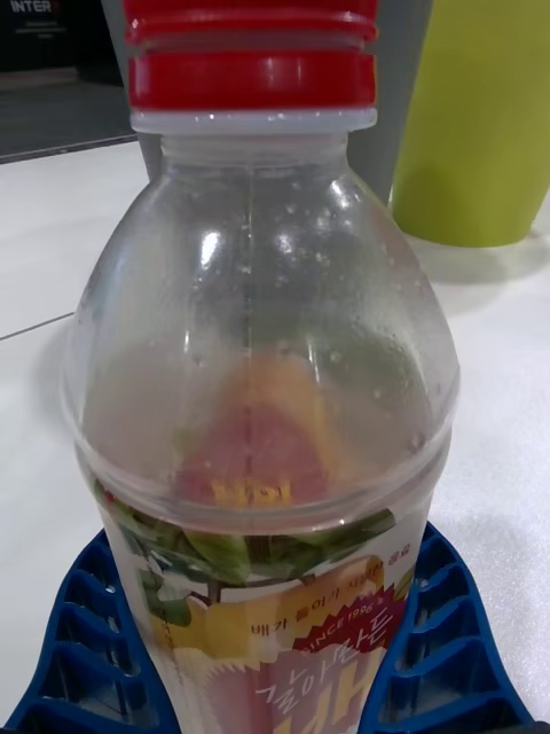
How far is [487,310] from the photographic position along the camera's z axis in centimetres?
38.0

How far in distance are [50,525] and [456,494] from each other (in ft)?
0.697

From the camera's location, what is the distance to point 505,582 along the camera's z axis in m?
0.201

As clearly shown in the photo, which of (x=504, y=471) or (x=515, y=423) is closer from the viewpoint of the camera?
(x=504, y=471)

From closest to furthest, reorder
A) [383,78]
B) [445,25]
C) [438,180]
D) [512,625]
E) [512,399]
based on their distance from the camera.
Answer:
[512,625] → [383,78] → [512,399] → [445,25] → [438,180]

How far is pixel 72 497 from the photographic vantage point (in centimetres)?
24.4

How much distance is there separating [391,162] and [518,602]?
257 millimetres

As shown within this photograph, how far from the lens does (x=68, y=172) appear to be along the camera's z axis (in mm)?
726

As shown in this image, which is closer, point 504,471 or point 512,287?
point 504,471

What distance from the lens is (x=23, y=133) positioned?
3.275m

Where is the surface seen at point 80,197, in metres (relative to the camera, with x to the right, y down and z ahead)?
(-0.268, -0.238, 0.622)

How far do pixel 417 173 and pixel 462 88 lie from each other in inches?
3.31

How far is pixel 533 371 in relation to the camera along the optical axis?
0.316 metres

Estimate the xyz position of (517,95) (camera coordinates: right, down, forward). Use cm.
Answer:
(21.0, -23.5, 38.3)

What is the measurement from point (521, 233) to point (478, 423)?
307 mm

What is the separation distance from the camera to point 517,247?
1.560 feet

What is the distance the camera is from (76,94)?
4.616 meters

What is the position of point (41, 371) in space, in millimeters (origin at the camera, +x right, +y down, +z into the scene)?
(-170, 1, 329)

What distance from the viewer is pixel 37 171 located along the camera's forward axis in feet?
2.415

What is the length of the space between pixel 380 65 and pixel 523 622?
0.899 feet

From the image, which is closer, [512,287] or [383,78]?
[383,78]

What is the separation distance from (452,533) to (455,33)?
396 mm

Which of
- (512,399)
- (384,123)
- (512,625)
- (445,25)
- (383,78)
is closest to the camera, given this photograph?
(512,625)
